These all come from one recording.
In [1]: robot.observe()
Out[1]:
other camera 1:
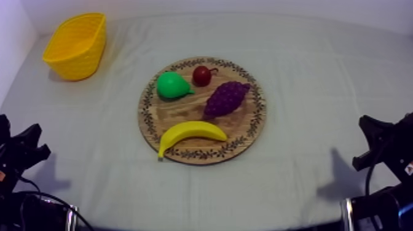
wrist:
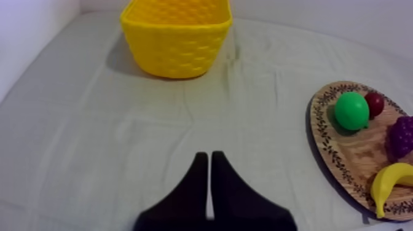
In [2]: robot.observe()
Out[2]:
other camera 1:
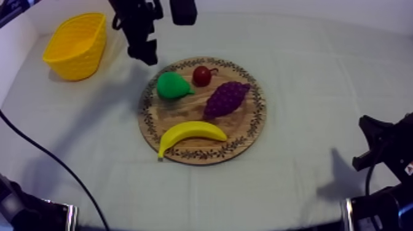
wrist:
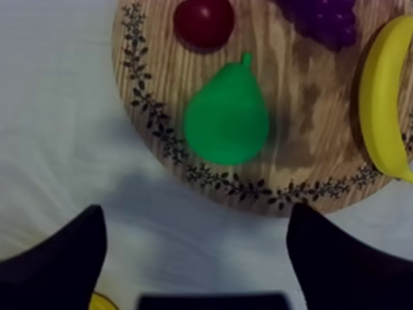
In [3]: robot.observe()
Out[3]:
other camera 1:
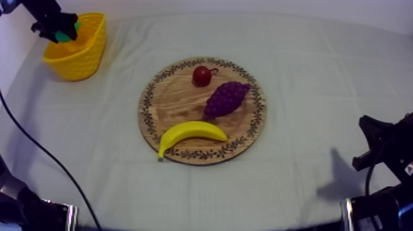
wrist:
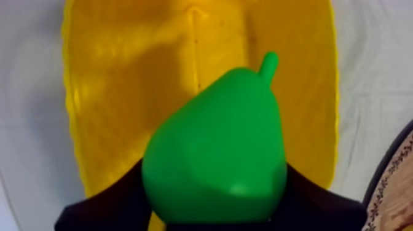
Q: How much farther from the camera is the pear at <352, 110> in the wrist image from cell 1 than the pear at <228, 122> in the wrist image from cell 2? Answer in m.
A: 0.106 m
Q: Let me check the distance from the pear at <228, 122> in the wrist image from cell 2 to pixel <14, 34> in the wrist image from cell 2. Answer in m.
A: 0.262 m
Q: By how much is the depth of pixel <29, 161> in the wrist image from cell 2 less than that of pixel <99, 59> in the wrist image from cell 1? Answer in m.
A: 0.136 m
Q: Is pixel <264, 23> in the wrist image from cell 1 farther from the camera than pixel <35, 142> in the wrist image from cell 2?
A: Yes
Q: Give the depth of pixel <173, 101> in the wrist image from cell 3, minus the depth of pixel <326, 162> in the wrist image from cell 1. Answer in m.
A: -0.071 m
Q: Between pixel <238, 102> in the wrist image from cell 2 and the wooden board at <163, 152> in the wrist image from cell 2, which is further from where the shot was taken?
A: The wooden board at <163, 152> in the wrist image from cell 2
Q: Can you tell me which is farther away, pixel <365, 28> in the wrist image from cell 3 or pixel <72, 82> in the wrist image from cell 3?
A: Pixel <365, 28> in the wrist image from cell 3
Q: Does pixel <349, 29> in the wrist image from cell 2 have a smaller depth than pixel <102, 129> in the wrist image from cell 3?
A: No
